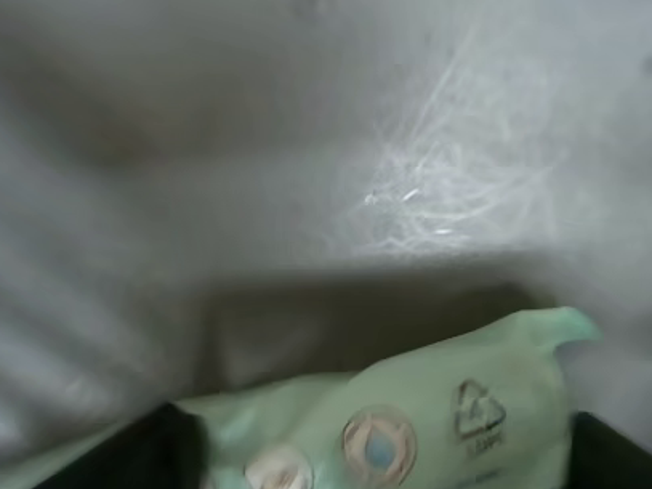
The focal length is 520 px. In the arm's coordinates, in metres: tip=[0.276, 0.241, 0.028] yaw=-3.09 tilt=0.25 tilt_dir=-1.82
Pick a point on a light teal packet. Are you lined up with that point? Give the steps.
Light teal packet: pixel (410, 449)
Where the gripper would land: (370, 436)
Offset right in the image ~ 0.005 m
Offset up in the image ~ 0.010 m (as if seen from straight overhead; perspective puts the point's pixel below the landing spot)
Image right, in the arm's axes = (cos(yaw), sin(yaw)) = (cos(-3.09), sin(-3.09)) = (-0.999, -0.052)
Image up, in the arm's axes = (-sin(yaw), cos(yaw)) = (0.052, -0.999)
Move = offset right * image right + offset up * image up = 0.005 * (-0.999, -0.052) + 0.010 * (0.052, -0.999) = (-0.004, -0.010) m
Target = tip + move = (0.276, 0.241) + (-0.004, -0.010) = (0.272, 0.231) m
Distance to move = sqrt((-0.004)**2 + (-0.010)**2) = 0.011 m
Lined up (within 0.02 m)? 0.011 < 0.02, so yes
